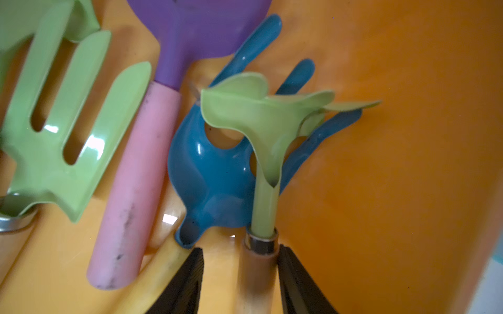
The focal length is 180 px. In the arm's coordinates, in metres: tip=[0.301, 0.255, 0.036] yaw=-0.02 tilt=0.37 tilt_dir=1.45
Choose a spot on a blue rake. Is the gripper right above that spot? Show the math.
Blue rake: at (214, 168)
Where the gripper would land: (245, 257)
Error right in the image ~ -0.017 m
Error up in the image ~ 0.043 m
Image right, in the arm's axes = (cos(yaw), sin(yaw)) = (cos(-0.02), sin(-0.02)) = (1.000, -0.020)
Image up, in the arm's axes = (-sin(yaw), cos(yaw)) = (0.020, 1.000)
Move = error right * image right + error up * image up = -0.017 * (1.000, -0.020) + 0.043 * (0.020, 1.000) = (-0.016, 0.043) m
Target = tip + move = (0.301, 0.255) + (-0.016, 0.043) = (0.285, 0.298) m
Distance to move = sqrt((-0.016)**2 + 0.043**2) = 0.046 m
Lined up (within 0.02 m)? 0.046 >= 0.02, so no
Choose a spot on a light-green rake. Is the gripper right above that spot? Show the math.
Light-green rake: at (261, 113)
Where the gripper would land: (245, 257)
Error right in the image ~ 0.008 m
Error up in the image ~ 0.070 m
Image right, in the arm's axes = (cos(yaw), sin(yaw)) = (cos(-0.02), sin(-0.02)) = (1.000, -0.020)
Image up, in the arm's axes = (-sin(yaw), cos(yaw)) = (0.020, 1.000)
Move = error right * image right + error up * image up = 0.008 * (1.000, -0.020) + 0.070 * (0.020, 1.000) = (0.009, 0.070) m
Target = tip + move = (0.301, 0.255) + (0.009, 0.070) = (0.310, 0.325) m
Distance to move = sqrt(0.009**2 + 0.070**2) = 0.071 m
Lined up (within 0.02 m)? 0.071 >= 0.02, so no
